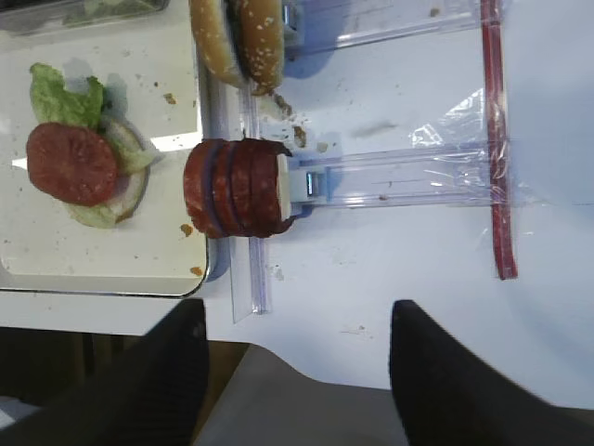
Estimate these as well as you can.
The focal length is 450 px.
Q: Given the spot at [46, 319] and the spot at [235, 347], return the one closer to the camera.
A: spot at [235, 347]
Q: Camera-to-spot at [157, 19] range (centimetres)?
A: 35.5
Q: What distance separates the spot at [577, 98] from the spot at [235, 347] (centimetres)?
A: 28.0
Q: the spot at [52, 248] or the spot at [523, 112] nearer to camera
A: spot at [523, 112]
